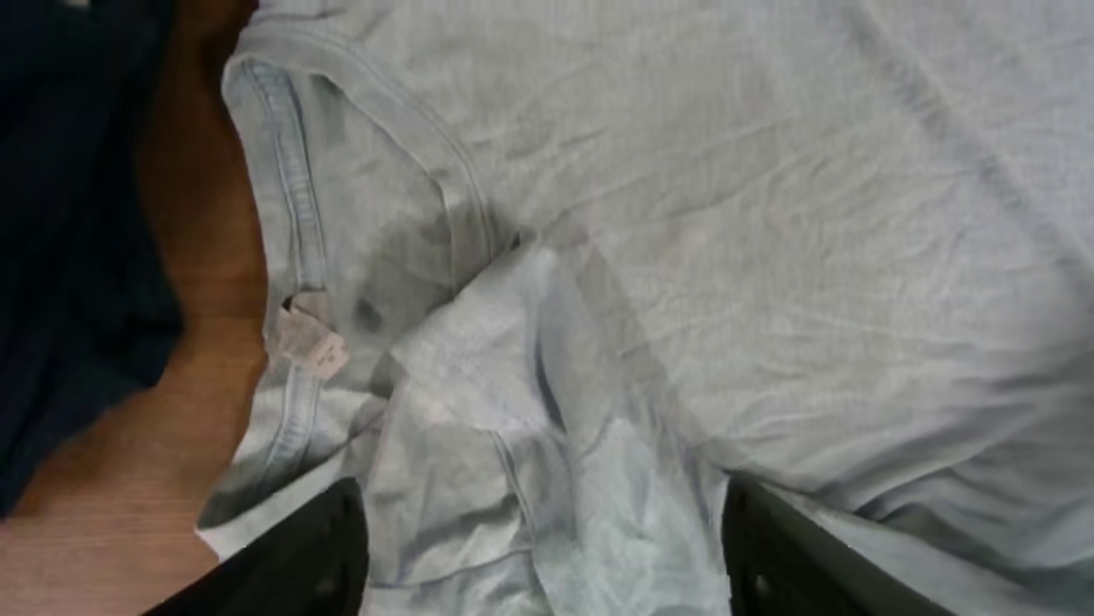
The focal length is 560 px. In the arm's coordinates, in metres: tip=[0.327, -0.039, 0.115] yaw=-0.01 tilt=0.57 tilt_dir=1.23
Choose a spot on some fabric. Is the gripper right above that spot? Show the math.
Fabric: pixel (89, 308)
Where the gripper would land: (481, 422)
Gap right in the picture ≈ -0.130 m
Gap up in the picture ≈ 0.039 m
Picture right, in the arm's axes = (cos(yaw), sin(yaw)) = (cos(-0.01), sin(-0.01)) = (1.000, -0.010)
Picture up, in the arm's axes = (-sin(yaw), cos(yaw)) = (0.010, 1.000)
Move = gap right × picture right + gap up × picture up = -0.130 × (1.000, -0.010) + 0.039 × (0.010, 1.000) = (-0.130, 0.040) m
Goal = tip + move = (0.327, -0.039) + (-0.130, 0.040) = (0.197, 0.001) m
Distance to move = √((-0.130)² + 0.040²) = 0.136 m
Lined up (within 0.02 m)? 0.136 ≥ 0.02, so no
